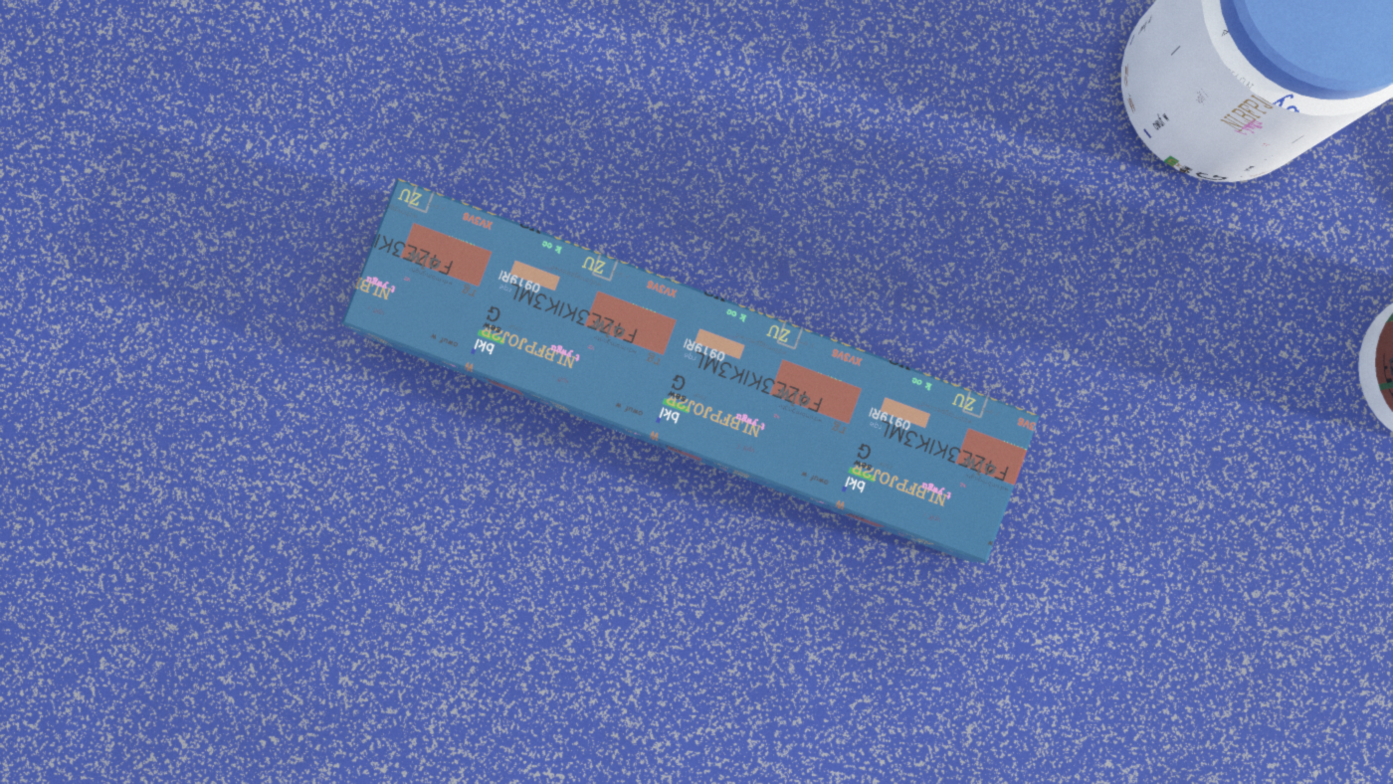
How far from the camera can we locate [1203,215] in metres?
0.616

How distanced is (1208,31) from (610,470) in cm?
21.5

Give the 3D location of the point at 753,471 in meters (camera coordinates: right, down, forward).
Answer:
(0.016, 0.022, 0.570)

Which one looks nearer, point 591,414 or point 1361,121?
point 591,414

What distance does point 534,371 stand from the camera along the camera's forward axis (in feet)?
1.877

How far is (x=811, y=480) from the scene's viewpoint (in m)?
0.570

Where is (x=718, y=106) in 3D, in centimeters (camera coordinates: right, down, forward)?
(0.7, -8.7, 61.8)

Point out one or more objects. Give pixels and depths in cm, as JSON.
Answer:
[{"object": "box", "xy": [691, 372], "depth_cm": 57.2}]

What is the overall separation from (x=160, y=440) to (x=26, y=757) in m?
0.102

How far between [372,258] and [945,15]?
0.623ft

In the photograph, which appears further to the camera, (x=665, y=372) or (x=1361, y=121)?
(x=1361, y=121)

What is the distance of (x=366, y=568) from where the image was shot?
1.993ft

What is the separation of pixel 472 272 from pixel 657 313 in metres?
0.054

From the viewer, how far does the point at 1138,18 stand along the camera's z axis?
620 millimetres

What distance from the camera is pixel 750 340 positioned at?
0.573 metres

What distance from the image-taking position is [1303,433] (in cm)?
61.1

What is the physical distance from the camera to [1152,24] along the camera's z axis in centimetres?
57.5
